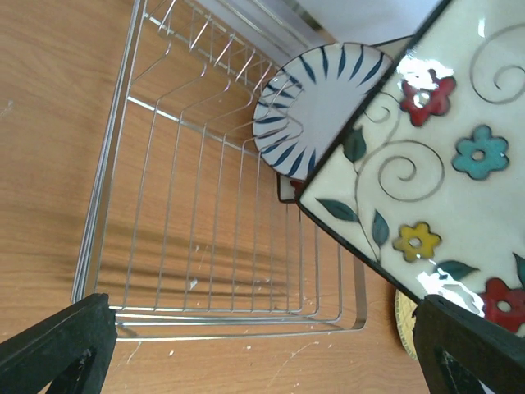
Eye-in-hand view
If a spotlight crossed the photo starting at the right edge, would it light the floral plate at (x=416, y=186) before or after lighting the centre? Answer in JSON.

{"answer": "before"}

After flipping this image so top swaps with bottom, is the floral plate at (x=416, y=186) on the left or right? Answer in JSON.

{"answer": "right"}

